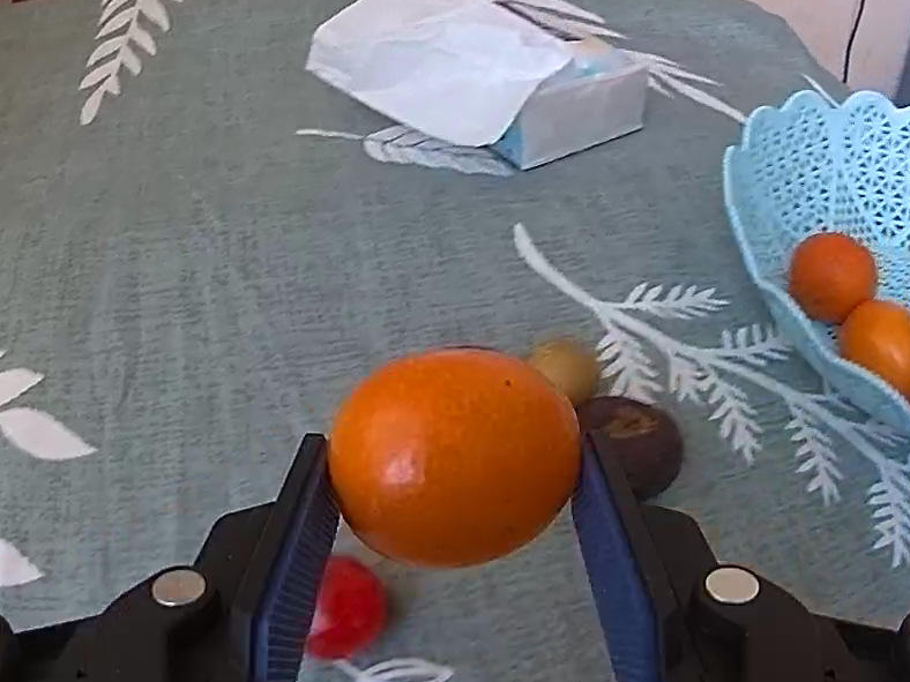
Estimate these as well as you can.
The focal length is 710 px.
Judged by distance to the camera, the red round fruit at [349, 609] versus the orange fruit at [452, 454] is farther.
Considering only the image's vertical axis, the way the orange fruit at [452, 454] lies from the red round fruit at [349, 609] is up.
